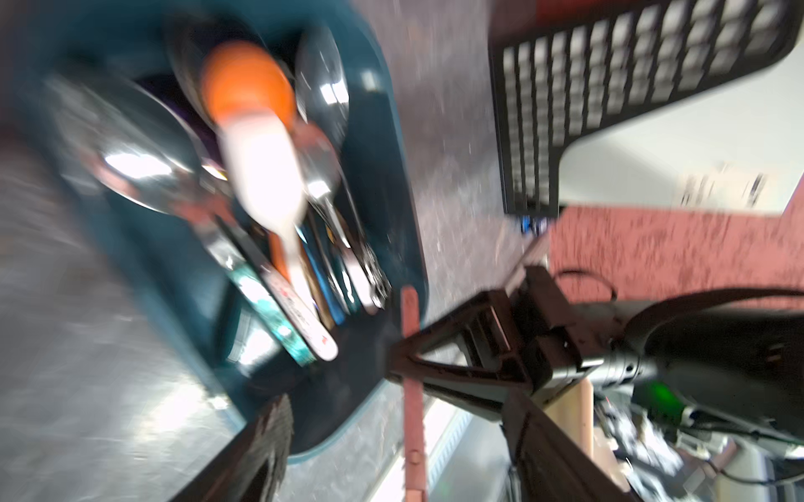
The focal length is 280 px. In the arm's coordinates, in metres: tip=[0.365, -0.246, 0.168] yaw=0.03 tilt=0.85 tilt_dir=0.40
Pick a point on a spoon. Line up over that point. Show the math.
Spoon: at (138, 149)
Spot straight below the gripper: (251, 305)
Error right in the picture ≈ -0.046 m
Error up in the picture ≈ 0.083 m
Picture right, in the arm's axes = (cos(yaw), sin(yaw)) = (cos(0.03), sin(0.03)) = (1.000, 0.030)
Picture up, in the arm's axes = (-sin(yaw), cos(yaw)) = (-0.030, 1.000)
Move = error right × picture right + error up × picture up = -0.046 × (1.000, 0.030) + 0.083 × (-0.030, 1.000) = (-0.048, 0.082) m
New position = tip + move = (0.365, -0.246) + (-0.048, 0.082) = (0.317, -0.164) m
Length of the move = √((-0.048)² + 0.082²) = 0.095 m
Lined up before the move (within 0.02 m)? 0.095 ≥ 0.02, so no
